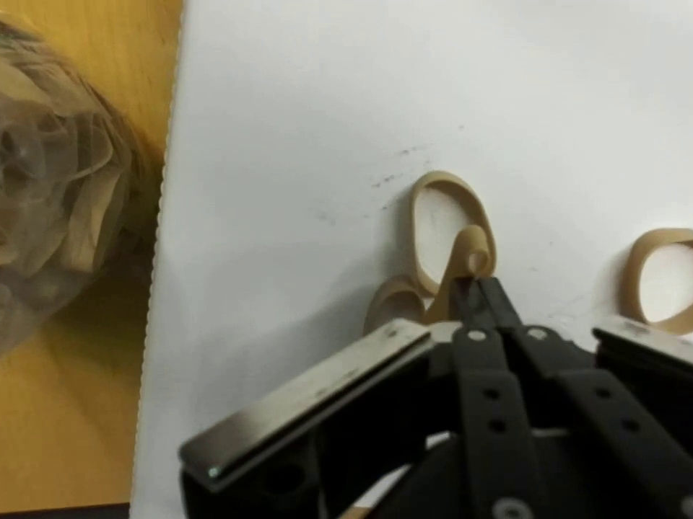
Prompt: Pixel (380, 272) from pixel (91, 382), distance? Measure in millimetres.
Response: 303

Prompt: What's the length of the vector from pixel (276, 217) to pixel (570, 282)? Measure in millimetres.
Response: 123

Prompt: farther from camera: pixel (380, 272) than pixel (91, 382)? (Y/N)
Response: N

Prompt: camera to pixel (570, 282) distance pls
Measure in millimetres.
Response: 213

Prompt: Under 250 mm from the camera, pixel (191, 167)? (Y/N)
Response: Y

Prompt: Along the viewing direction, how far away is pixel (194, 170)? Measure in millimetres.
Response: 203

